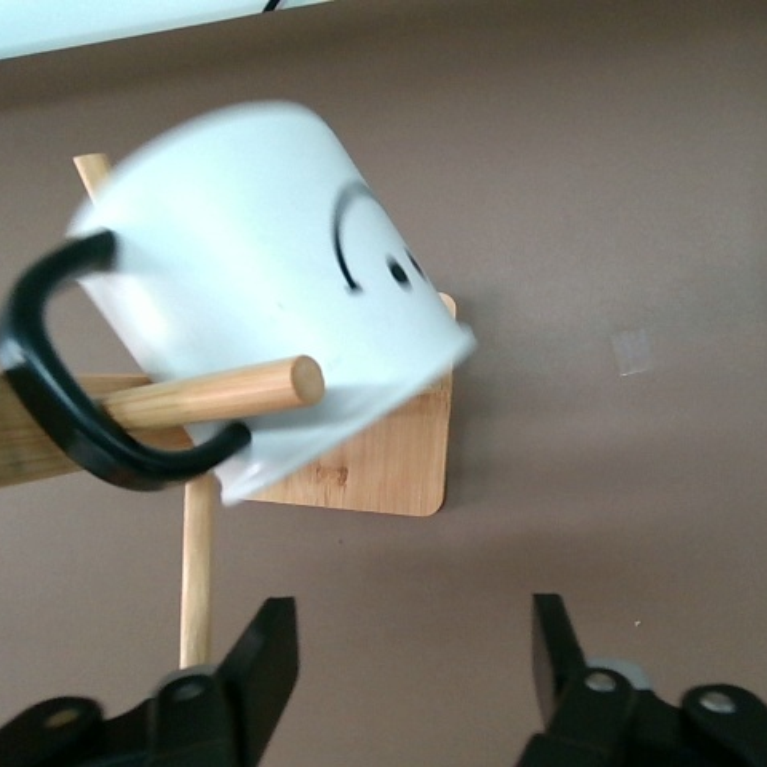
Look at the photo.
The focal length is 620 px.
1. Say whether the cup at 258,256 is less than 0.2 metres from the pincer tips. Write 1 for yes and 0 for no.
1
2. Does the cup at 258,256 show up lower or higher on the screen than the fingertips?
higher
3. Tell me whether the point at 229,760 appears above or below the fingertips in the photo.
below
